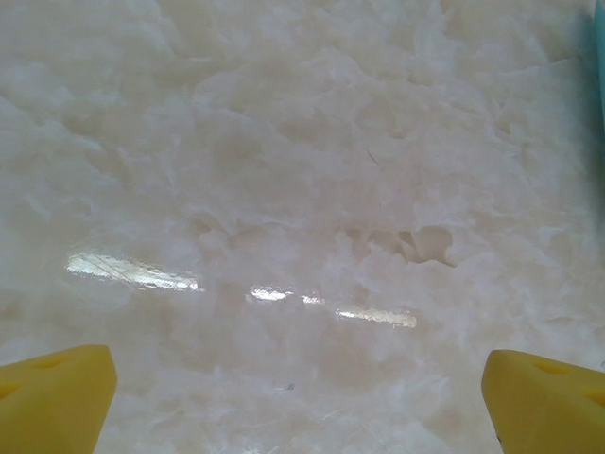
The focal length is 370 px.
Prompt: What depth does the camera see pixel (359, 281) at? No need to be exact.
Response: 24 cm.

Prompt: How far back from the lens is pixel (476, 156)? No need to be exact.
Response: 27 cm.

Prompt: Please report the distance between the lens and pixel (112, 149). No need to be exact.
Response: 22 cm.

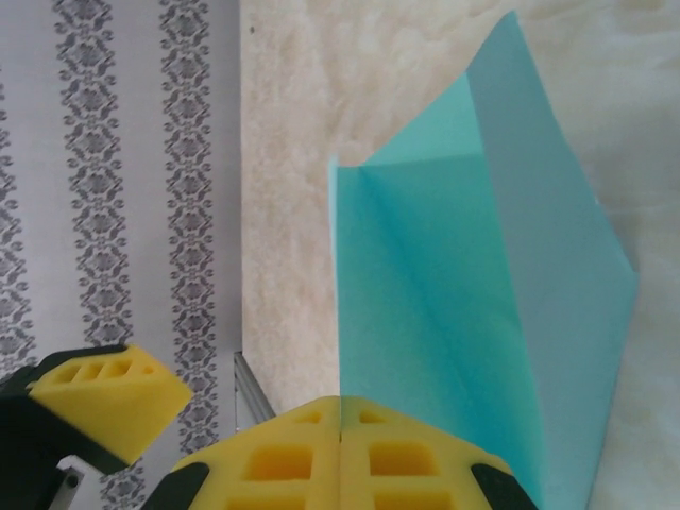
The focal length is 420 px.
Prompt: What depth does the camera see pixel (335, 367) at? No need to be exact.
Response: 35 cm.

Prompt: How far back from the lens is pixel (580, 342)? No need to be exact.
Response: 14 cm.

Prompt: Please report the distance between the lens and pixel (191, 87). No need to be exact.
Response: 63 cm.

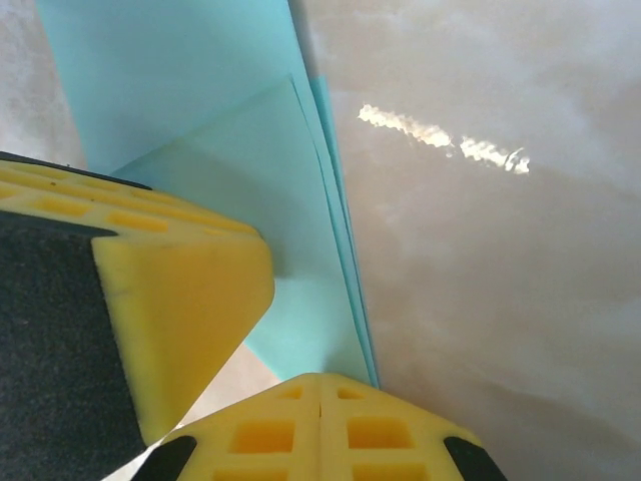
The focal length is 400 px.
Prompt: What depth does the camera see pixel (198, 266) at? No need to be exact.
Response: 7 cm.

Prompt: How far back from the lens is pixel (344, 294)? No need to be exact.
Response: 9 cm.

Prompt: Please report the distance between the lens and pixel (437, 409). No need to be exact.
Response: 8 cm.

